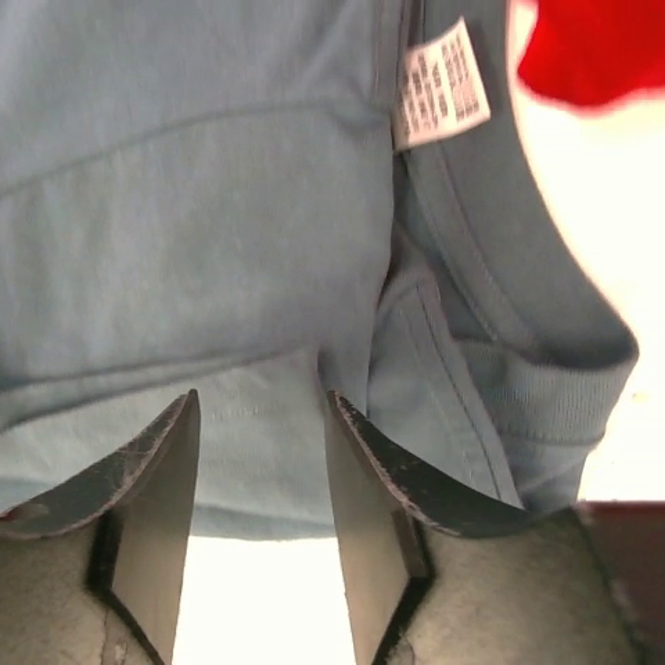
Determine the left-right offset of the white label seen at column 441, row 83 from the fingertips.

0.053 meters to the right.

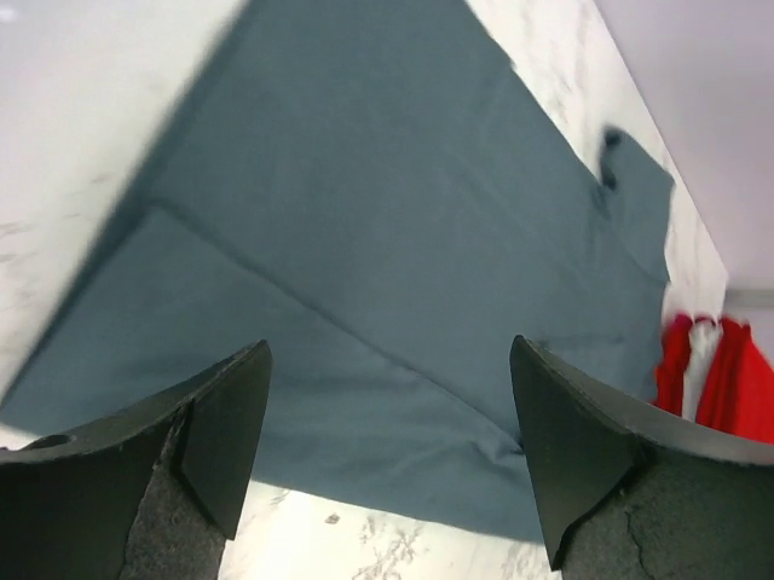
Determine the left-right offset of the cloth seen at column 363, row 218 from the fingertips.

0.018 meters to the left.

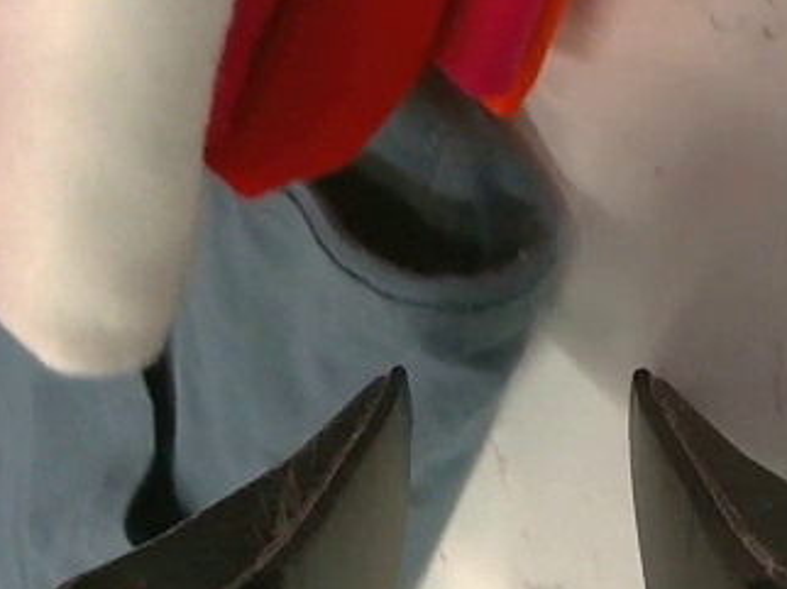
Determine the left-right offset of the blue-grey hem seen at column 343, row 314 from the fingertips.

0.033 meters to the left.

